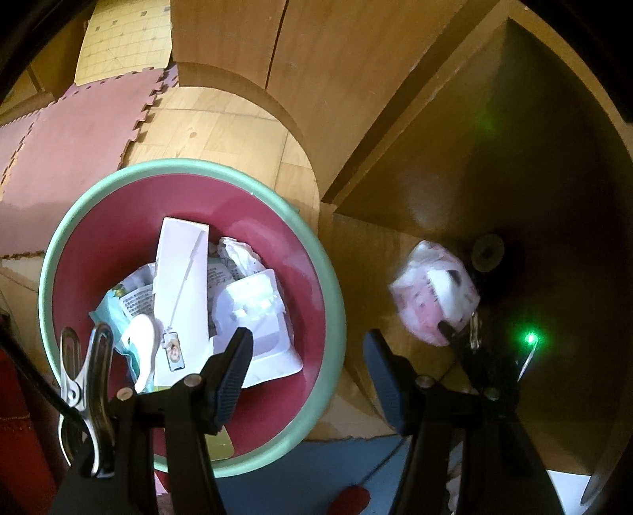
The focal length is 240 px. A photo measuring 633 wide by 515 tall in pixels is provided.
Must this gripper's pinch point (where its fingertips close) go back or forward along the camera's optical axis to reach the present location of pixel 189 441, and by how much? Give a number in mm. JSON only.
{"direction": "back", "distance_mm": 82}

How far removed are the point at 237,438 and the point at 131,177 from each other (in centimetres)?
22.3

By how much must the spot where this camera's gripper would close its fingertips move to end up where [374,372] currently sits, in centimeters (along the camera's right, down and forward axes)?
(3.0, 1.0, -3.4)

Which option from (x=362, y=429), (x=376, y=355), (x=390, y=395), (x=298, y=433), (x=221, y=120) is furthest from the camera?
(x=221, y=120)

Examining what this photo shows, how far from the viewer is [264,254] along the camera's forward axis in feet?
0.79

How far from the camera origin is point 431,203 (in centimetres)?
26.0

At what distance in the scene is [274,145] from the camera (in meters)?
0.47

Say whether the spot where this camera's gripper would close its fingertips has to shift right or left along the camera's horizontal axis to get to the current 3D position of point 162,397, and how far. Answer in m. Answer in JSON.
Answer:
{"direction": "left", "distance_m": 0.050}

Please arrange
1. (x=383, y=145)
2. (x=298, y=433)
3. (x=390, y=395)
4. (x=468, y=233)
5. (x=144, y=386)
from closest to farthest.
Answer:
1. (x=390, y=395)
2. (x=298, y=433)
3. (x=144, y=386)
4. (x=383, y=145)
5. (x=468, y=233)

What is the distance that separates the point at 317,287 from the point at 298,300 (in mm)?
42

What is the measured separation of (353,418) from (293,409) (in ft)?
0.97

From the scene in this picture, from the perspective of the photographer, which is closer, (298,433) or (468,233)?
(298,433)

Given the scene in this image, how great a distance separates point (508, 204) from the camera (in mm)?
211

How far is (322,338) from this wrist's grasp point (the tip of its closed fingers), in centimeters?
3.9

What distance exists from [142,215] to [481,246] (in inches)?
17.15

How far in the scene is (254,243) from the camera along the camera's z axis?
24.2cm

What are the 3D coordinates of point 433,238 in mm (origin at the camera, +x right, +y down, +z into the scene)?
(202, -50, 349)

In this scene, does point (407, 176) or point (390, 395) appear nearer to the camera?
point (390, 395)

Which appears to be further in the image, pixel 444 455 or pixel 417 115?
pixel 417 115

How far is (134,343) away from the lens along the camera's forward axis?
0.546 feet

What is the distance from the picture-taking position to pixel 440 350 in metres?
0.33

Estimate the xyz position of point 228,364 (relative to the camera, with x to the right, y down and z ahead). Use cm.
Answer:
(-3.0, 3.6, 8.4)

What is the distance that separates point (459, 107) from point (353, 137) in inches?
4.63

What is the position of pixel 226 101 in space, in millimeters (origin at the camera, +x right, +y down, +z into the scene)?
(-196, -410, 465)

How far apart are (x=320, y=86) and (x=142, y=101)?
48.6 cm

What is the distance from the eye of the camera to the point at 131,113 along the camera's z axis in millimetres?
380

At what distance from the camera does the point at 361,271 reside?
31.8 centimetres
